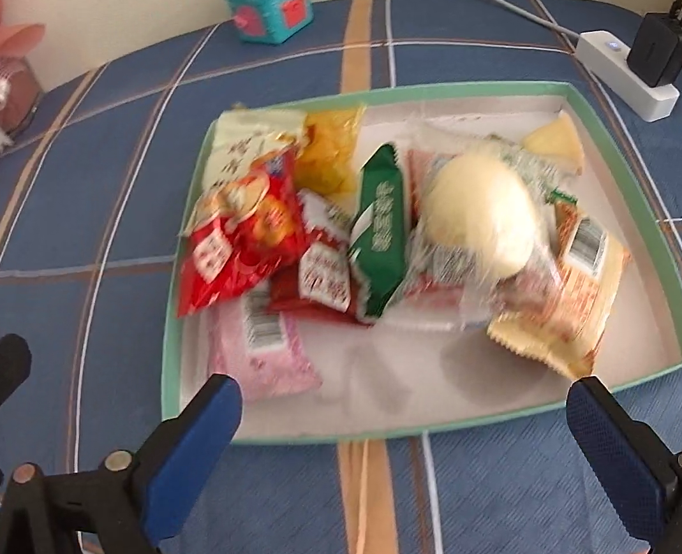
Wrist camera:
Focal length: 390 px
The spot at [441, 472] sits 0.18 m from the camera.
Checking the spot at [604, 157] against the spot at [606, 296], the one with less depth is the spot at [606, 296].
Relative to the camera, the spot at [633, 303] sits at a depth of 0.19 m.
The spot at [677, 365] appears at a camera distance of 0.14 m.
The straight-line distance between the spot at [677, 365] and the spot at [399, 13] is 0.44 m.
